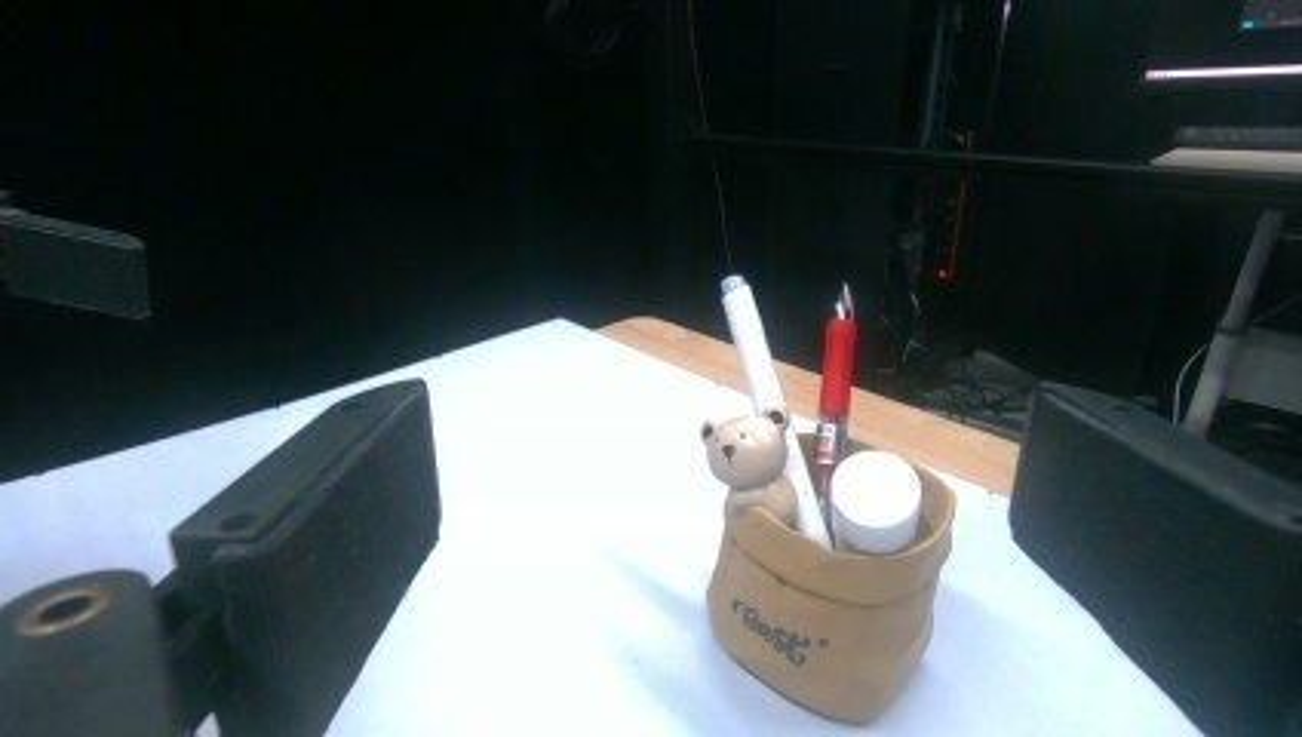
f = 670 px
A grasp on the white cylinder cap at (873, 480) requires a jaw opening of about 2.4 centimetres.
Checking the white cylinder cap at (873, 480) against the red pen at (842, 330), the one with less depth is the white cylinder cap.
